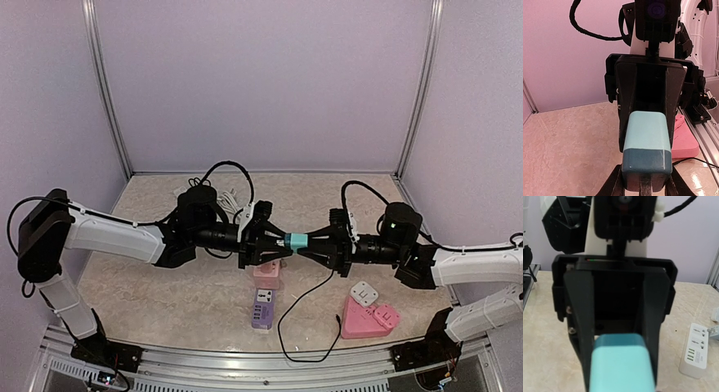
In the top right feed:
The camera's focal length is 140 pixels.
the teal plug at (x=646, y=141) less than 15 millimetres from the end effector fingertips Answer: no
